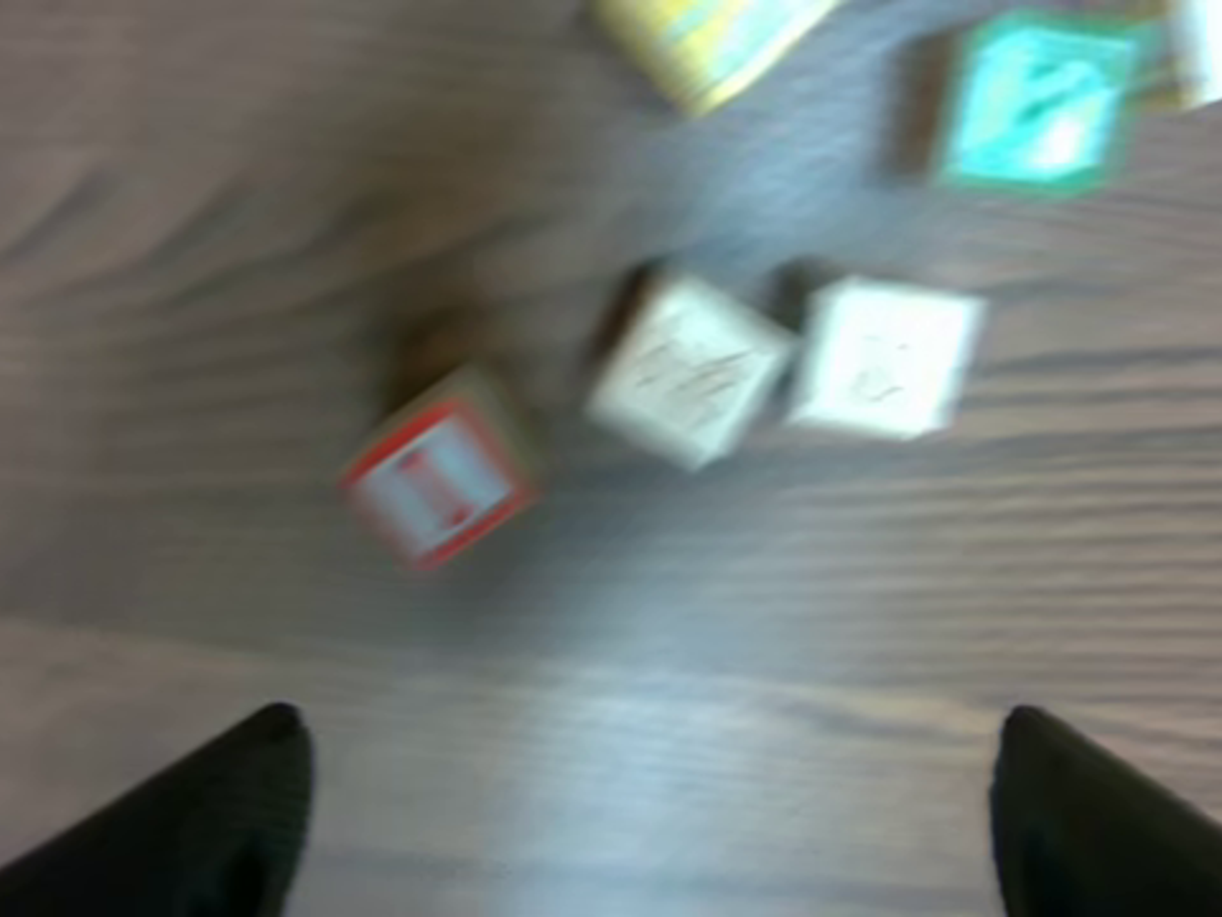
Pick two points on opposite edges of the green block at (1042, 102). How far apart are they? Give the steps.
Physical size ≈ 3.3 cm
Endpoints: (954, 90), (1128, 115)
Apparent size = √((1128 - 954)² + (115 - 90)²) = 176 px
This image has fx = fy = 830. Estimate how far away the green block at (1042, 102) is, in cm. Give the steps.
Distance from the camera = focal length · physical size / apparent size = 830 · 3.3 / 176 = 15.6 cm
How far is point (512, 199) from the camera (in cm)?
18.8
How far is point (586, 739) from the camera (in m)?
0.240
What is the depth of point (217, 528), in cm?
21.4
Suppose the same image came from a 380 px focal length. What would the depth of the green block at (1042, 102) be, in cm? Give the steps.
Distance from the camera = focal length · physical size / apparent size = 380 · 3.3 / 176 = 7.1 cm
